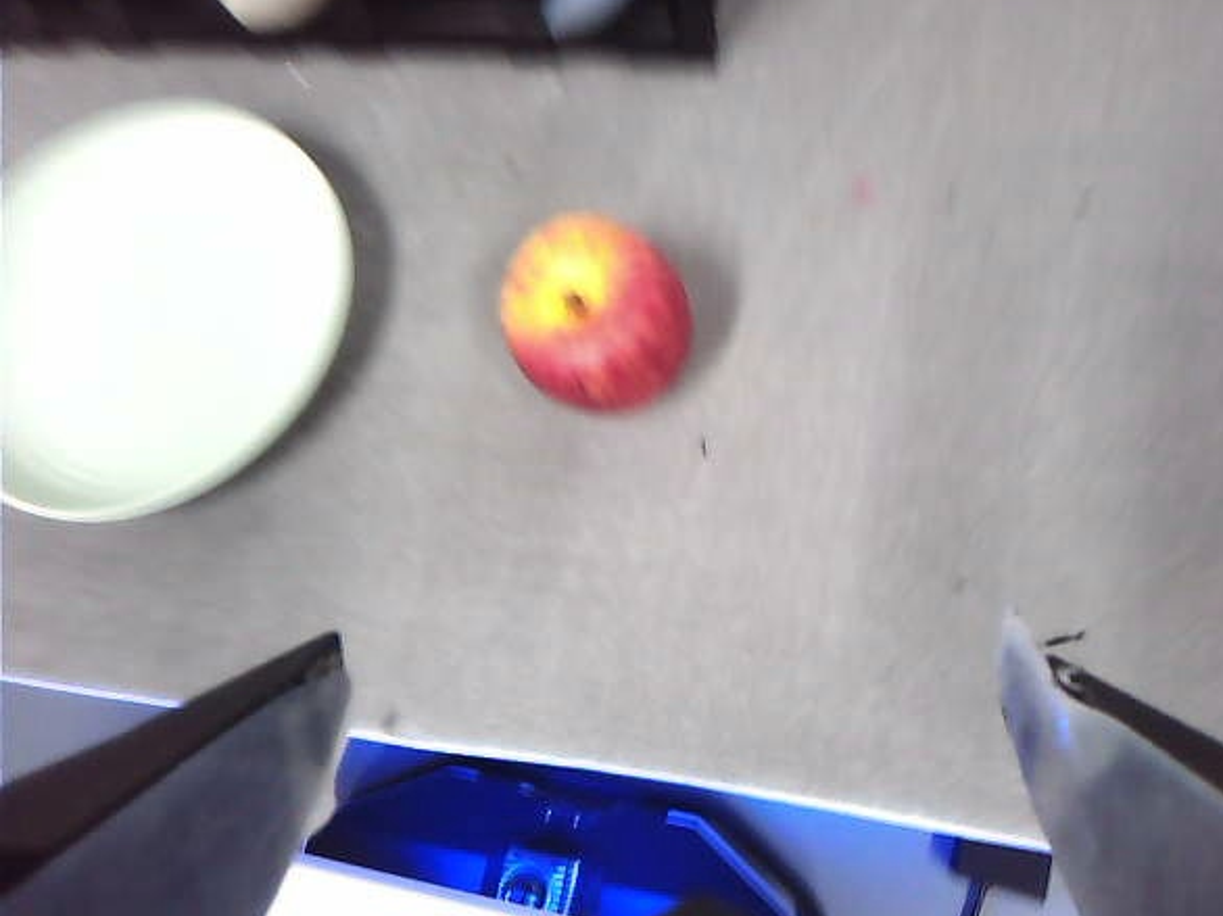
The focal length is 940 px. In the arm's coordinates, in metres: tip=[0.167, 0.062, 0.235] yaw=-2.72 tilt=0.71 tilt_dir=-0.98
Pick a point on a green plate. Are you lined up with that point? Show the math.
Green plate: pixel (149, 299)
Going straight down, the gripper lands at: (762, 745)
Error right in the image ≈ -0.281 m
Error up in the image ≈ 0.199 m
Image right, in the arm's axes = (cos(yaw), sin(yaw)) = (cos(-2.72), sin(-2.72)) = (-0.912, -0.409)
Image up, in the arm's axes = (-sin(yaw), cos(yaw)) = (0.409, -0.912)
Move = error right · image right + error up · image up = -0.281 · (-0.912, -0.409) + 0.199 · (0.409, -0.912) = (0.338, -0.067) m
Target = tip + move = (0.167, 0.062) + (0.338, -0.067) = (0.505, -0.005) m
Length of the move = √(0.338² + (-0.067)²) = 0.345 m
Lined up (within 0.02 m)? 0.345 ≥ 0.02, so no
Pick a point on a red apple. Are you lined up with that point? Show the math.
Red apple: pixel (593, 307)
Going straight down, the gripper lands at: (762, 745)
Error right in the image ≈ -0.056 m
Error up in the image ≈ 0.149 m
Image right, in the arm's axes = (cos(yaw), sin(yaw)) = (cos(-2.72), sin(-2.72)) = (-0.912, -0.409)
Image up, in the arm's axes = (-sin(yaw), cos(yaw)) = (0.409, -0.912)
Move = error right · image right + error up · image up = -0.056 · (-0.912, -0.409) + 0.149 · (0.409, -0.912) = (0.112, -0.113) m
Target = tip + move = (0.167, 0.062) + (0.112, -0.113) = (0.279, -0.051) m
Length of the move = √(0.112² + (-0.113)²) = 0.159 m
Lined up (within 0.02 m)? 0.159 ≥ 0.02, so no
